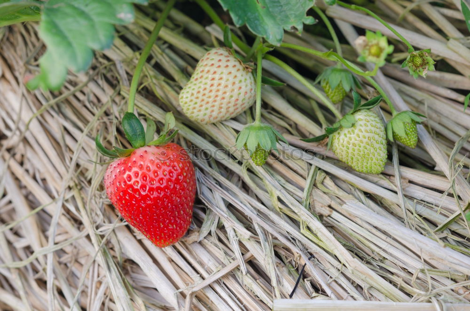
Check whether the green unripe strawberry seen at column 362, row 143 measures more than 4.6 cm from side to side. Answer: no
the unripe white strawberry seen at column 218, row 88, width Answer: 2.7 cm
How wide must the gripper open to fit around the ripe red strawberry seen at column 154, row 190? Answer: 3.4 cm
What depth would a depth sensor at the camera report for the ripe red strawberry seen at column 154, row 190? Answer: 23.2 cm
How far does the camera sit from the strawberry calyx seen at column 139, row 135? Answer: 23.6 cm
